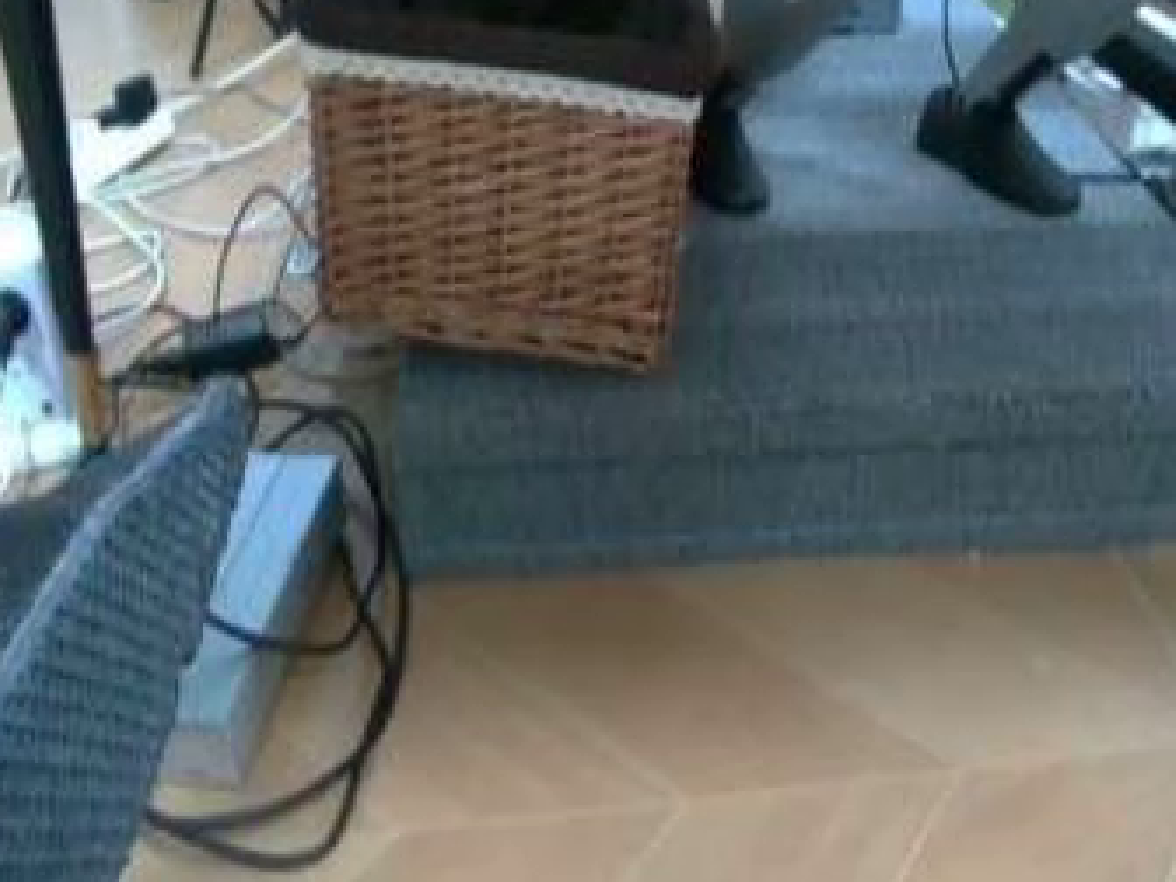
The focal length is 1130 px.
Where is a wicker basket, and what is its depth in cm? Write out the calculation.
Position in the image: (502, 208)
Edges: (319, 186), (680, 235)
Span in the image = √((680 - 319)² + (235 - 186)²) = 364 px
True span ≈ 28.6 cm
Distance from the camera = focal length × true span / span in the image = 1130 × 28.6 / 364 = 88.8 cm
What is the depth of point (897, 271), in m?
1.073
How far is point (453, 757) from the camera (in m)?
0.813
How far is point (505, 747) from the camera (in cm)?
81.9
